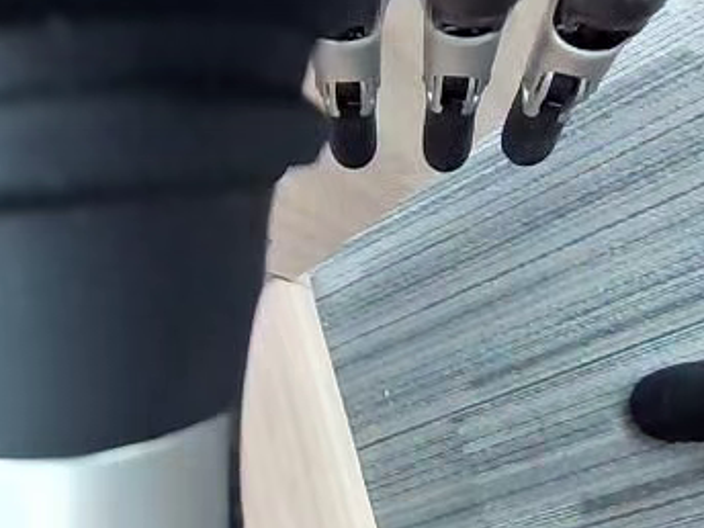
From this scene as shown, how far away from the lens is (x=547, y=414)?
577 millimetres

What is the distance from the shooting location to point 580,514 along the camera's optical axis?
544 mm

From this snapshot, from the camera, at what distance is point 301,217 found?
0.619 metres

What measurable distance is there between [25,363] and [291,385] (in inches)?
24.12

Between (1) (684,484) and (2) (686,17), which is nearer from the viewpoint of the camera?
(1) (684,484)

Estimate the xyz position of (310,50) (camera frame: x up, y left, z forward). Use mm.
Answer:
(22, 4, 65)

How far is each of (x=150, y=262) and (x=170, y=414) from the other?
1.6cm

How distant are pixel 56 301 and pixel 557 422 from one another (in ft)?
1.898

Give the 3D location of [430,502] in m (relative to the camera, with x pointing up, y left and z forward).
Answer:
(-0.242, -0.079, 0.611)

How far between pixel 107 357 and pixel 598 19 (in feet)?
0.300

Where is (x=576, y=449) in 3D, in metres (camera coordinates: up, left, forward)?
(-0.171, -0.207, 0.558)

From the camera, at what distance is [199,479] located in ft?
0.216

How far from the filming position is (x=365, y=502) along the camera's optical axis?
63.5 centimetres

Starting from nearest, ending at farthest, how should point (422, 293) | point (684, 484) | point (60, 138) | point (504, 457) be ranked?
point (60, 138), point (684, 484), point (504, 457), point (422, 293)

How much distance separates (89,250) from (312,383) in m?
0.626

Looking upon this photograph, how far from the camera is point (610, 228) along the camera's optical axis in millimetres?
588

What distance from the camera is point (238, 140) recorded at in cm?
6.1

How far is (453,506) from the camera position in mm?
599

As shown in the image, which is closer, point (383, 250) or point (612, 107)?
point (612, 107)

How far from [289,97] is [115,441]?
0.125 ft

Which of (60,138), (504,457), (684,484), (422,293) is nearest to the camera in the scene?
(60,138)

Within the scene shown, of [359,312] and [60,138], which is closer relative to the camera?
[60,138]

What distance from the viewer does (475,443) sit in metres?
0.603
